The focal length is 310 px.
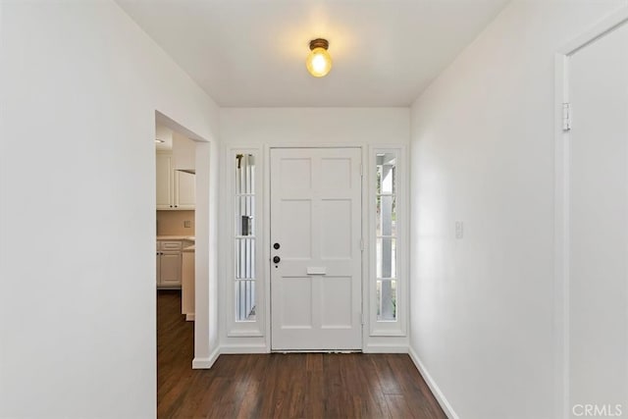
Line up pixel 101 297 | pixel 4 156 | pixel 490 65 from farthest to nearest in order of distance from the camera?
pixel 490 65, pixel 101 297, pixel 4 156

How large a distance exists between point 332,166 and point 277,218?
78cm

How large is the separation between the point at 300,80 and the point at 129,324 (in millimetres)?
2019

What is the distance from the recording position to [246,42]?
1895 mm

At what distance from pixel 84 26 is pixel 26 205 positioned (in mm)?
810

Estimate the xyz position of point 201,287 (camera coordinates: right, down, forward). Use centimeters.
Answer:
(-104, 71, 288)

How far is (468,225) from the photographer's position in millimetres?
1943

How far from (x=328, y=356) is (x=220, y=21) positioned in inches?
115

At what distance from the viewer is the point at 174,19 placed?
5.42 feet

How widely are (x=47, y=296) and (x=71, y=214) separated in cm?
31

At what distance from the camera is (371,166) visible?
10.4 ft

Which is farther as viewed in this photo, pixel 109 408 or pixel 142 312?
pixel 142 312

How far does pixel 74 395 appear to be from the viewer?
4.14 ft

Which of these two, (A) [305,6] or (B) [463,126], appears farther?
(B) [463,126]

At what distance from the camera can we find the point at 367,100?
9.64 feet

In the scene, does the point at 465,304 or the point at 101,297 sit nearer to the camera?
the point at 101,297

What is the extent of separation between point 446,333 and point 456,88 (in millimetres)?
1721

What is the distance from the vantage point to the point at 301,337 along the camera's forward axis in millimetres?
3193

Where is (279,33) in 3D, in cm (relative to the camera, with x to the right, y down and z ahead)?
(-20, -101, 179)

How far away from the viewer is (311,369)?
2832mm

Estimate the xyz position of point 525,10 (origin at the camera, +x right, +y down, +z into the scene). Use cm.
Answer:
(96, -90, 141)

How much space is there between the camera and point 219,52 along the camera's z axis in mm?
2025

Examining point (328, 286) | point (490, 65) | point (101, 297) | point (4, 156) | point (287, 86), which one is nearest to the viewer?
point (4, 156)
